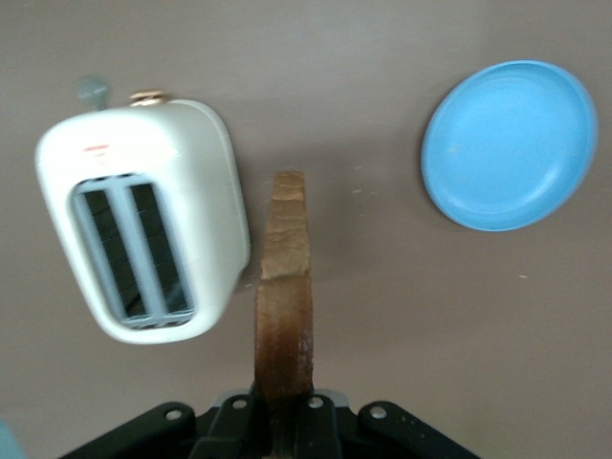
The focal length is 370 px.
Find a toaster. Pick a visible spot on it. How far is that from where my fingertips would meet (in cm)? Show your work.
Where the fingertips would meet: pixel (285, 373), depth ≈ 16.4 cm
Toaster: pixel (139, 181), depth ≈ 30.6 cm
Forward = object depth − fingertip depth = 30.6 − 16.4 = 14.2 cm
Right of the fingertips ≈ -13.1 cm
Down from the fingertips ≈ -10.6 cm
Straight-line distance = √(forward² + right² + down²) = √(14.2² + (-13.1)² + (-10.6)²) = 22.0 cm
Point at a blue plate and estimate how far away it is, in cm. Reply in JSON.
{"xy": [509, 145], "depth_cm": 44.5}
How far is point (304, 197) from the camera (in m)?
0.18
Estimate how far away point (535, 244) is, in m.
0.50
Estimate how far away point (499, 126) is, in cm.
43.7
